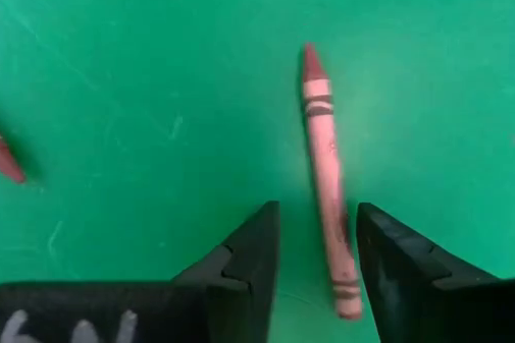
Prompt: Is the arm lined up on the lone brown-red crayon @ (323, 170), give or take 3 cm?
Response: yes

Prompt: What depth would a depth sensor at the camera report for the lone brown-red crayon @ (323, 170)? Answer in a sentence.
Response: The picture puts the lone brown-red crayon @ (323, 170) at a depth of 11 cm.

